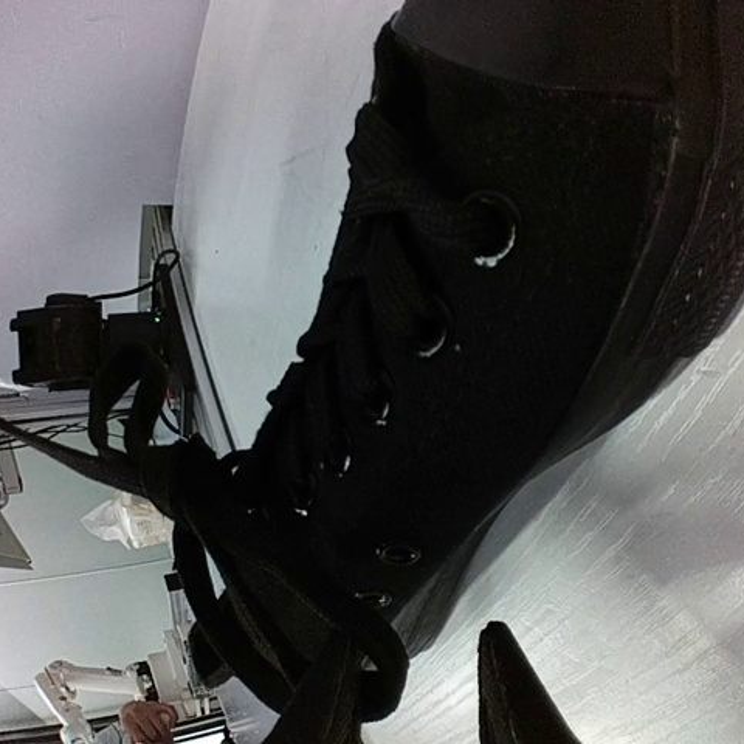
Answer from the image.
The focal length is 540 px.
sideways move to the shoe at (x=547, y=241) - 1.3 centimeters to the right
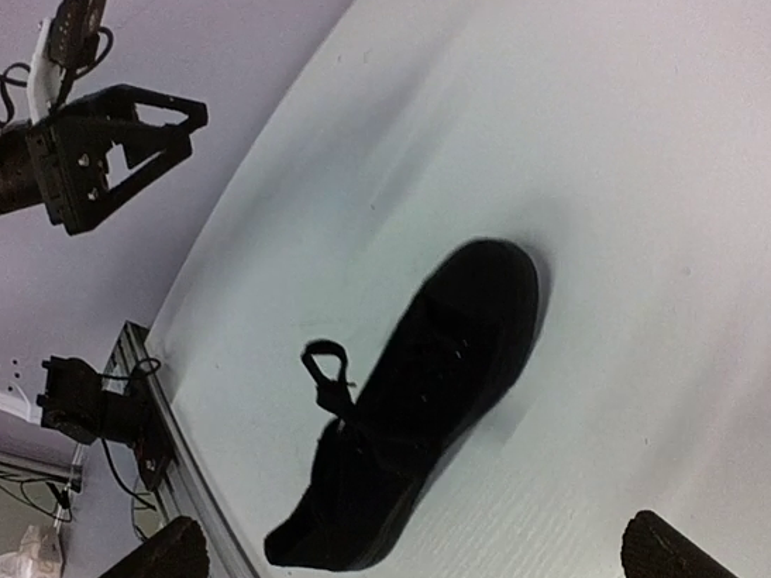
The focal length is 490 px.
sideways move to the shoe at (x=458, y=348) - 2.2 centimeters to the right
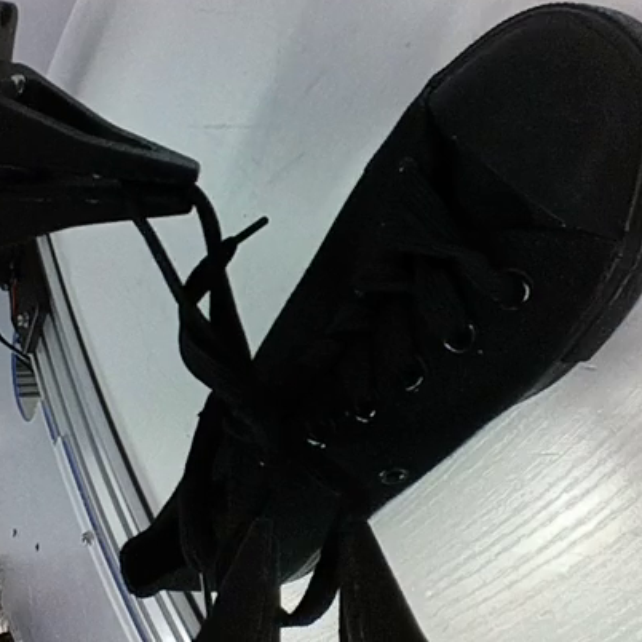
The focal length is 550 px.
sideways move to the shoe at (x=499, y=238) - 4.1 centimeters to the right
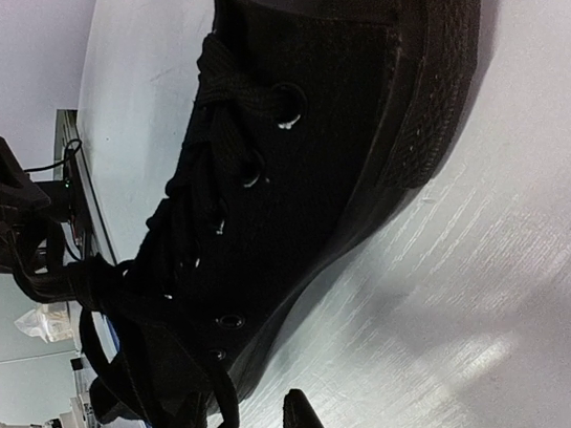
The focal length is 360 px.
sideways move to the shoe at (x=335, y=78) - 1.5 centimeters to the right
